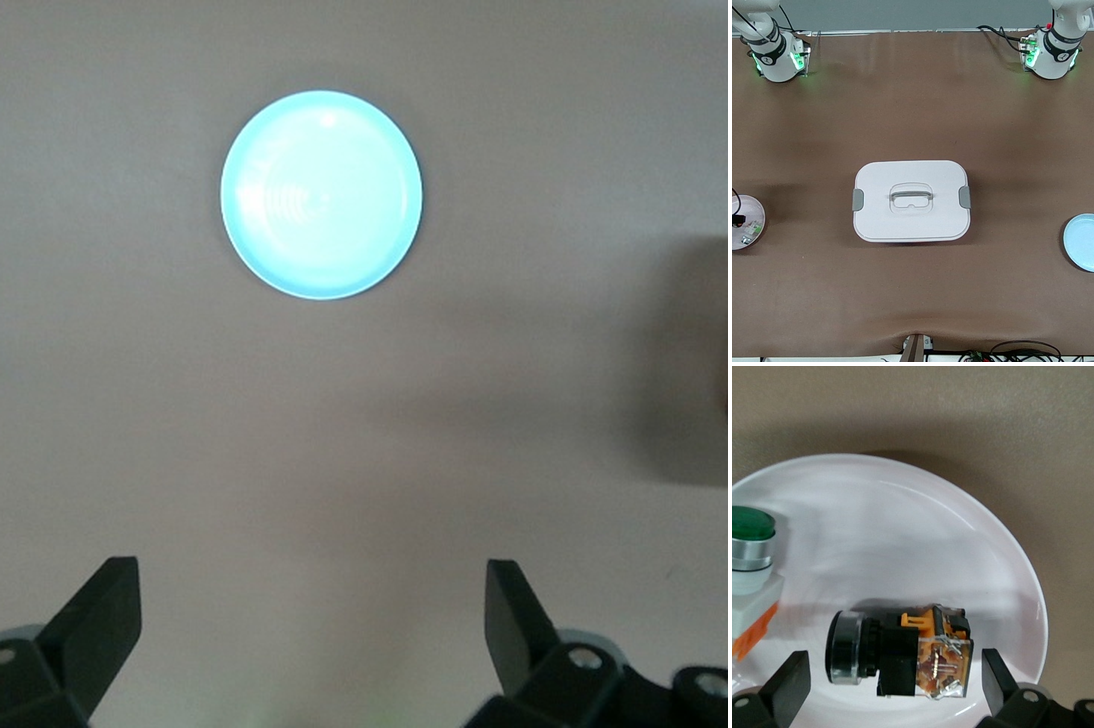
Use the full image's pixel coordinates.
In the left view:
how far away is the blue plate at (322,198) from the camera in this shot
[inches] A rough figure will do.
22 in
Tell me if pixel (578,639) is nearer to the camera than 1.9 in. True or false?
false
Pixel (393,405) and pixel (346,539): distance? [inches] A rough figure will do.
6 in
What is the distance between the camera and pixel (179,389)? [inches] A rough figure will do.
23 in
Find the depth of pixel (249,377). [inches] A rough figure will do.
23 in
